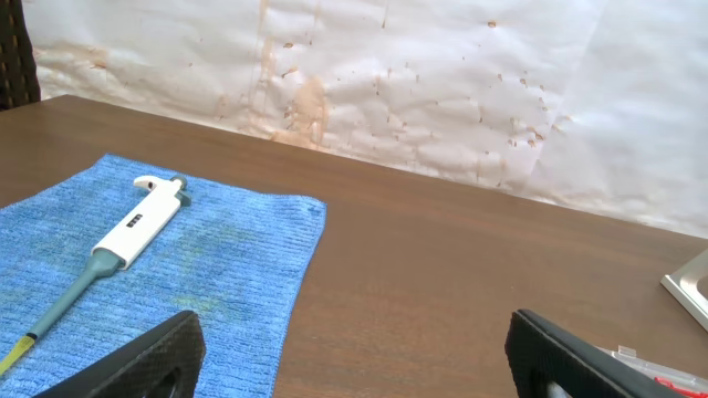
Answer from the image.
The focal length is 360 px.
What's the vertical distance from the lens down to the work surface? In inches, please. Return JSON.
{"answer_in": 9.8}
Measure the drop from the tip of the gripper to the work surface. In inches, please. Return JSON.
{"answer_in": 6.7}
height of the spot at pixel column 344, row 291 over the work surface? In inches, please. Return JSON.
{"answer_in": 0.0}
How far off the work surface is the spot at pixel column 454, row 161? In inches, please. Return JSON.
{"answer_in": 1.3}
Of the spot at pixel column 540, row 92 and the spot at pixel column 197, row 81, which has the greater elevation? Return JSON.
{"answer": "spot at pixel column 540, row 92"}
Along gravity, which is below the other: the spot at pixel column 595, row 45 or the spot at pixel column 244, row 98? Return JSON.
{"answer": "spot at pixel column 244, row 98"}
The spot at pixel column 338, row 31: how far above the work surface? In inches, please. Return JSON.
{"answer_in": 7.4}
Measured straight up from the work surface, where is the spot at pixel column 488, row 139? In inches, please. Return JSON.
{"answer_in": 3.2}
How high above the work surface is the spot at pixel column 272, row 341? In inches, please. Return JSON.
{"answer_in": 0.0}
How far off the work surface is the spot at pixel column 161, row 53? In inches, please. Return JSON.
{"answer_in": 4.0}
